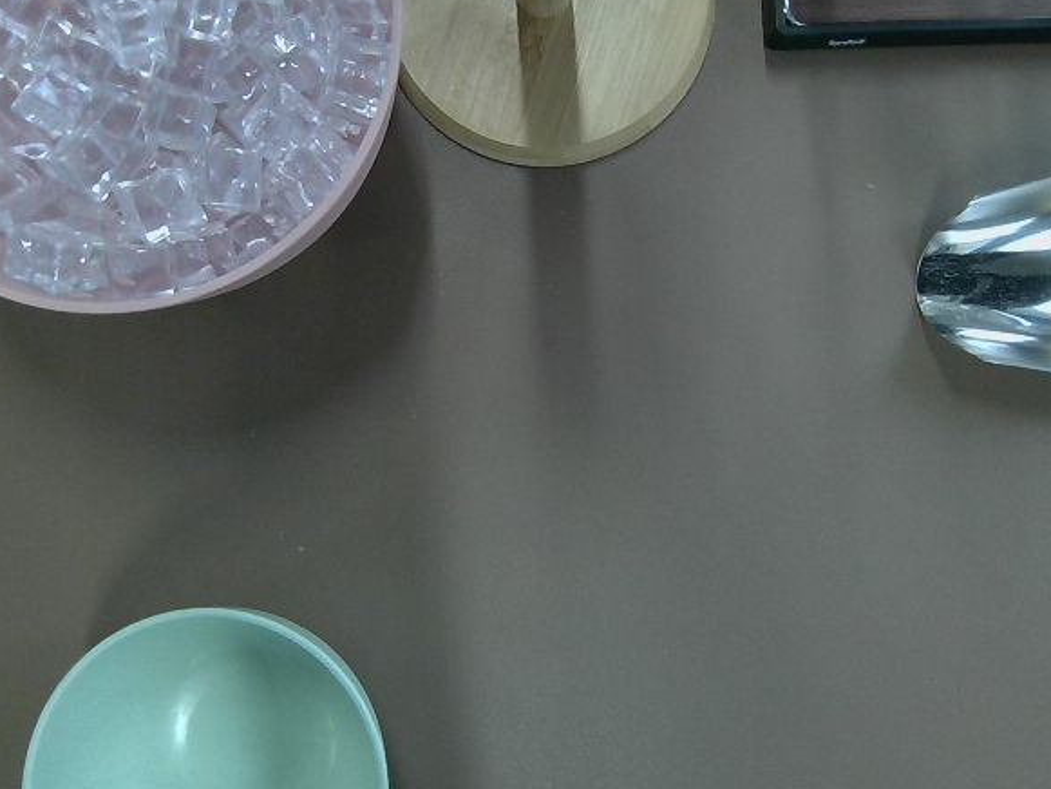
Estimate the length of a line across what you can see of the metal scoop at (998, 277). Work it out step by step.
True span ~ 7.3 cm
Endpoints: (998, 190), (998, 364)
Span in the image = 364 - 190 = 174 px
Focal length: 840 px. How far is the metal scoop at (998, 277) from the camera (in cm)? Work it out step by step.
Distance = focal length * true span / span in the image = 840 * 7.3 / 174 = 35.2 cm
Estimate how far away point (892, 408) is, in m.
0.367
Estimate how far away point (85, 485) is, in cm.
36.8
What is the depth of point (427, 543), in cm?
36.5
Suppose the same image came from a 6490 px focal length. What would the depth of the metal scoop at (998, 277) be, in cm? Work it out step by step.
Distance = focal length * true span / span in the image = 6490 * 7.3 / 174 = 272.3 cm
